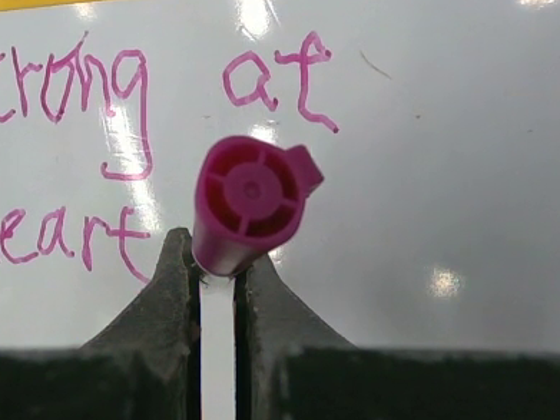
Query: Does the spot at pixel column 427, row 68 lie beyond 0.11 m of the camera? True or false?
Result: True
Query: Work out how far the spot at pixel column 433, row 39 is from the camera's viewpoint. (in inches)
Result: 6.7 in
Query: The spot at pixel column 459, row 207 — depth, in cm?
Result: 17.8 cm
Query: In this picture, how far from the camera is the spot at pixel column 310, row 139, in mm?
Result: 191 mm
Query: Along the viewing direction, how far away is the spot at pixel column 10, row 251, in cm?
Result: 25.9 cm
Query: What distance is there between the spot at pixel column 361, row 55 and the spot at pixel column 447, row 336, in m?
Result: 0.094 m
